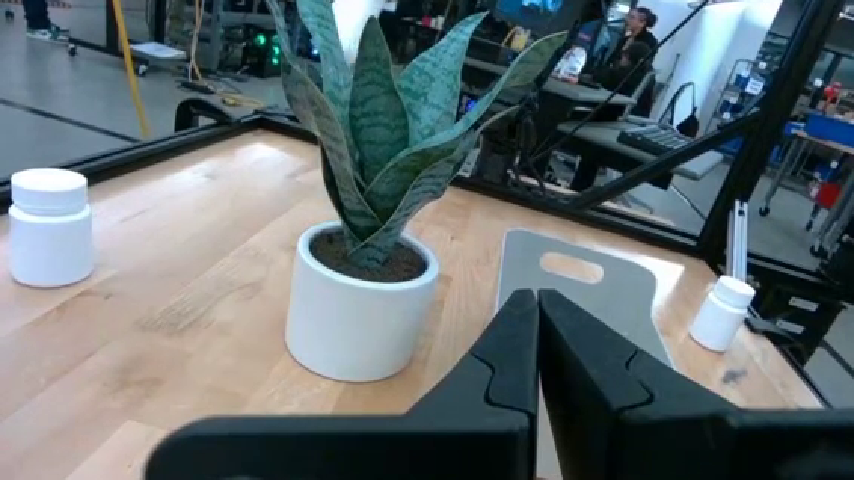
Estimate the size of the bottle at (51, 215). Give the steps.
Actual size ≈ 7.6 cm
Opposite edges: (51, 169), (51, 286)
Size in the image = 286 − 169 = 117 px
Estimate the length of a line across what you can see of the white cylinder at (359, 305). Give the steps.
Actual size ≈ 8.8 cm
Opposite edges: (291, 292), (425, 318)
Size in the image = √((425 − 291)² + (318 − 292)²) = 136 px
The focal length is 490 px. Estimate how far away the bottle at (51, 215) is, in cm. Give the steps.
Depth = focal length × actual size / size in the image = 490 × 7.6 / 117 = 31.8 cm
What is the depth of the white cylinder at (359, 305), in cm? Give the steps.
Depth = focal length × actual size / size in the image = 490 × 8.8 / 136 = 31.7 cm
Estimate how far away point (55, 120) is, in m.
2.354
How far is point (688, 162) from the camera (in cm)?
79.4
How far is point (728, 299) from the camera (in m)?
0.485
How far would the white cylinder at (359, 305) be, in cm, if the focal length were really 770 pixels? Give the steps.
Depth = focal length × actual size / size in the image = 770 × 8.8 / 136 = 49.8 cm
